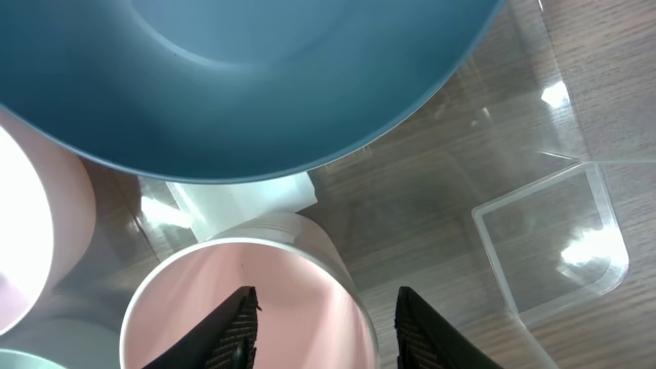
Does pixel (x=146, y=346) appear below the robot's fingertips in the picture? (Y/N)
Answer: Y.
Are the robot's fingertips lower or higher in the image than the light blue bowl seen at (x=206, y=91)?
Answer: The robot's fingertips are lower in the image.
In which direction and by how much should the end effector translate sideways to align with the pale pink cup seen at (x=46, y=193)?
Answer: It's 11.6 cm left.
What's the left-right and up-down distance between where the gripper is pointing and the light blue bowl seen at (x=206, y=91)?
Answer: I'd say 5.4 cm left and 4.4 cm up.
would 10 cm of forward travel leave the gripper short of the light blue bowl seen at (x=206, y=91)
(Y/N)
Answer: N
